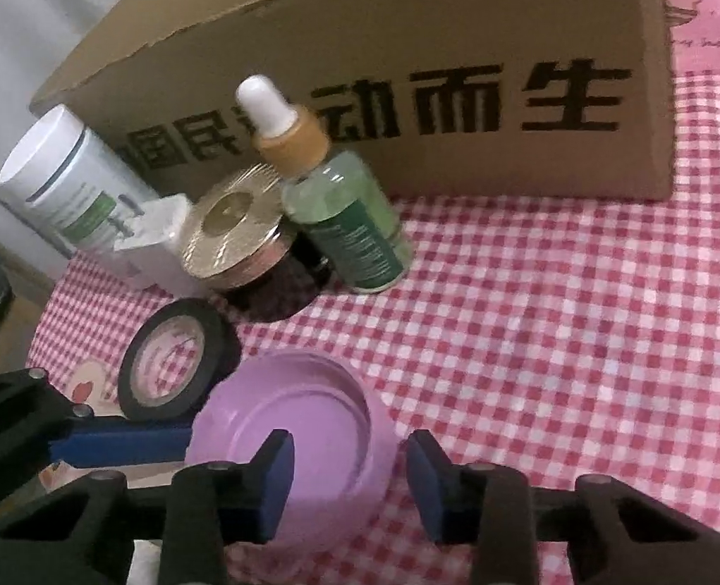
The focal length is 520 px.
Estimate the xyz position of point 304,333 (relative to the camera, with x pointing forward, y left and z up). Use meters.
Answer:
(0.254, 0.027, -0.019)

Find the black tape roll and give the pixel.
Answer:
(179, 368)

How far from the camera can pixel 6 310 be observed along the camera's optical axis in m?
0.567

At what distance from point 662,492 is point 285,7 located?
22.4 centimetres

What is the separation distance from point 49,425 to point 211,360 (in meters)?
0.092

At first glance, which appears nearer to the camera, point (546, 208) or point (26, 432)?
point (26, 432)

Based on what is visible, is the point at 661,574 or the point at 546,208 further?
the point at 546,208

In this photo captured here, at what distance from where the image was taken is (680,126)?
0.216 metres

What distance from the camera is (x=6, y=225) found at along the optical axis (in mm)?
1009

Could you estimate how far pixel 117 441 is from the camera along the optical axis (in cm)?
17.7

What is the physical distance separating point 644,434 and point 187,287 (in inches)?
9.62

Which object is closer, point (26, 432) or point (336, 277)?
point (26, 432)

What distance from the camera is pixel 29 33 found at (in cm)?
96.6

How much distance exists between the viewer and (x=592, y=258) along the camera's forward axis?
0.205m

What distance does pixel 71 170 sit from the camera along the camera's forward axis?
0.818ft

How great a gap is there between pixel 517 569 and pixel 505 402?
0.137 m

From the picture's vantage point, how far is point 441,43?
0.179m

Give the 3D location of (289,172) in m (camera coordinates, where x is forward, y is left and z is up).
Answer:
(0.200, 0.027, 0.047)
